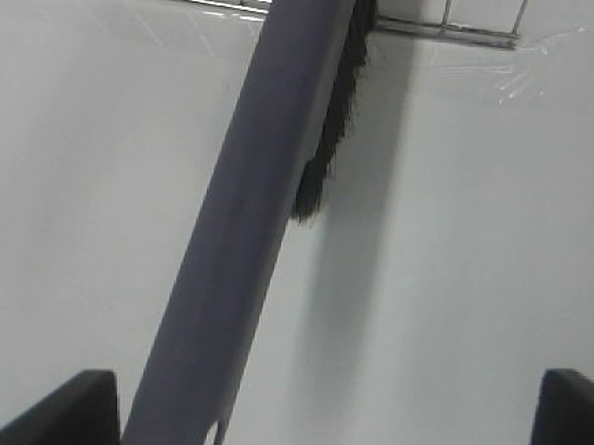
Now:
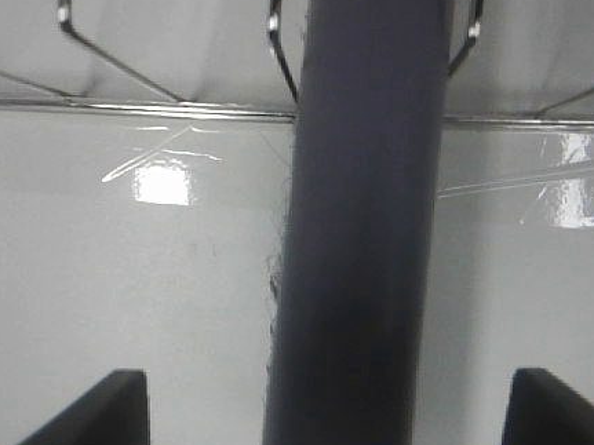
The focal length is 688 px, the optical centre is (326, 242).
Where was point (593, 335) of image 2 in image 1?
[473, 167]
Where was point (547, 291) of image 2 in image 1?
[446, 136]
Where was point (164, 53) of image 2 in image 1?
out of view
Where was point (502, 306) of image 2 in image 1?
[416, 143]
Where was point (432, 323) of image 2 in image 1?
[369, 148]
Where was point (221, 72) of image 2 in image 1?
out of view
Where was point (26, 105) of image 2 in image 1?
out of view
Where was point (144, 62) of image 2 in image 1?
out of view
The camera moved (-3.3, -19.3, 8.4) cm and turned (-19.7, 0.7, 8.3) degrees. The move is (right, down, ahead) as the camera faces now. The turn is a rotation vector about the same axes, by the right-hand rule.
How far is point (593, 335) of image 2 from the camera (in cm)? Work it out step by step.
Same point in image 1: (473, 167)
Lens distortion: small
Without the rotation = (473, 167) rotated by (19.7, -0.7, -8.3) degrees = (448, -114)
Disparity in y = -114 - 335 = -449 px
Pixels from centre = -114 - 242 = -356 px
Depth = (focal length * move down - pixels from centre * move ahead) / disparity = (688 * (-19.3) - (-356) * 8.4) / (-449) = (-13278.4 - (-2990.4)) / (-449) = -10288 / (-449) = 22.9 cm
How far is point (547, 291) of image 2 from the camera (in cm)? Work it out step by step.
Same point in image 1: (446, 136)
Lens distortion: small
Without the rotation = (446, 136) rotated by (19.7, -0.7, -8.3) degrees = (415, -148)
Disparity in y = -148 - 291 = -439 px
Pixels from centre = -148 - 242 = -390 px
Depth = (focal length * move down - pixels from centre * move ahead) / disparity = (688 * (-19.3) - (-390) * 8.4) / (-439) = (-13278.4 - (-3276)) / (-439) = -10002.4 / (-439) = 22.8 cm
